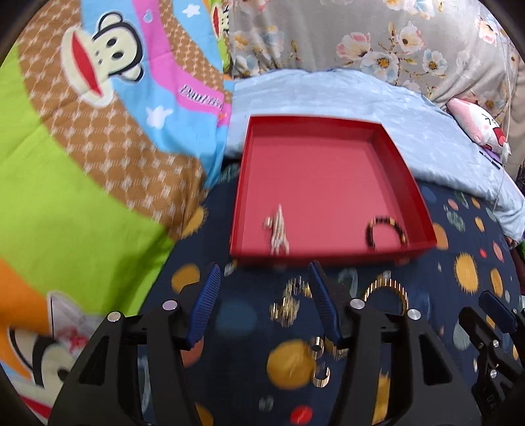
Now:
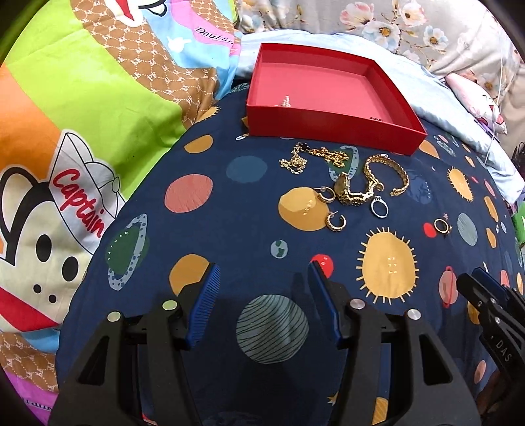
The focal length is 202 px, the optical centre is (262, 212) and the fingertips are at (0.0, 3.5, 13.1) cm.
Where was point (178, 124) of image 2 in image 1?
[164, 240]
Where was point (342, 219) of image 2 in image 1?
[327, 372]
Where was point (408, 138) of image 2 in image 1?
[417, 250]
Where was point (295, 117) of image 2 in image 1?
[289, 252]
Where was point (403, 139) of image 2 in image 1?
[410, 254]
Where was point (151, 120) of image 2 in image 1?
[131, 255]
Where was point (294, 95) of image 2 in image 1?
[289, 200]
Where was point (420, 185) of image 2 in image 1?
[420, 303]
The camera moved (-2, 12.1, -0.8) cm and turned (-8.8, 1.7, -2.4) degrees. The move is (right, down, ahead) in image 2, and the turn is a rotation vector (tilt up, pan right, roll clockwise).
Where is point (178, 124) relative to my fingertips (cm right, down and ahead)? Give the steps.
Same point in image 1: (164, 240)
Lens distortion: too large to triangulate
Depth ≈ 24.6 cm
Right of the camera ≈ -11.7 cm
Down from the camera ≈ -12.3 cm
From the fingertips = (right, down, depth) - fingertips = (-11.7, -12.3, 24.6) - (0.0, 3.5, 13.1) = (-11.7, -15.8, 11.5) cm
Would the fingertips close on that exact spot? no
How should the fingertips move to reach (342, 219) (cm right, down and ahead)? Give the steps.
Same point in image 1: (327, 372)
Lens distortion: too large to triangulate
Depth ≈ 16.5 cm
Right of the camera ≈ 6.9 cm
Down from the camera ≈ 0.6 cm
From the fingertips = (right, down, depth) - fingertips = (6.9, 0.6, 16.5) - (0.0, 3.5, 13.1) = (6.9, -2.9, 3.4) cm
Would the fingertips close on that exact spot? no
